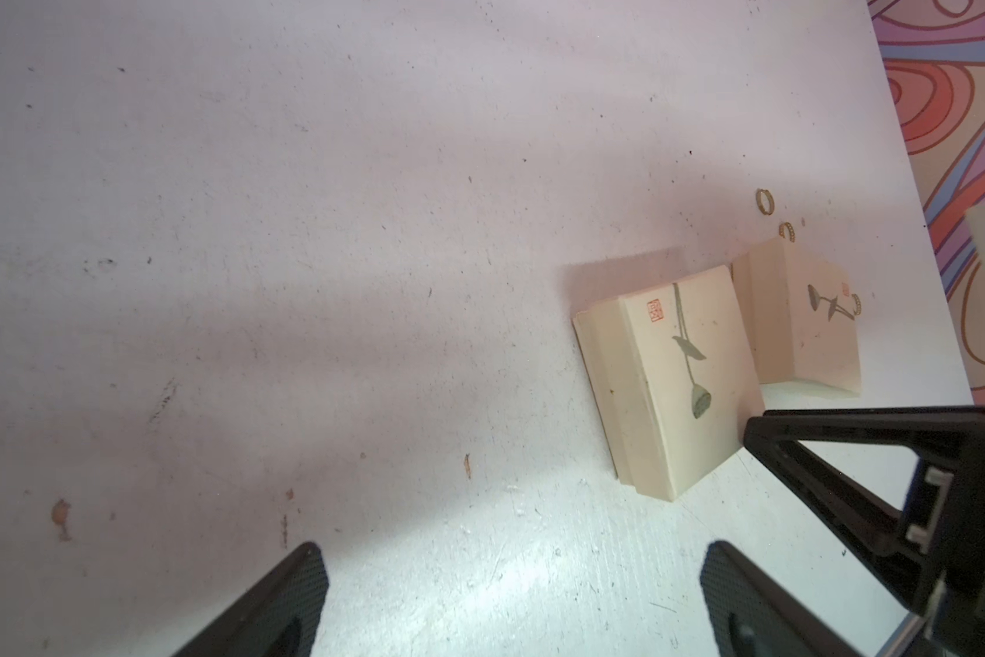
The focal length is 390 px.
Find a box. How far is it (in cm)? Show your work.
Position in the image: (664, 341)
Edges: (649, 289), (702, 476)
Size in the image = √((702 − 649)² + (476 − 289)²) = 194 px
Actual size ≈ 8.4 cm
Depth = focal length × actual size ÷ size in the image = 390 × 8.4 ÷ 194 = 16.9 cm
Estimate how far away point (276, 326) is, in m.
0.141
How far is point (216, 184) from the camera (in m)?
0.139
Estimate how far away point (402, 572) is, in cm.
14.9
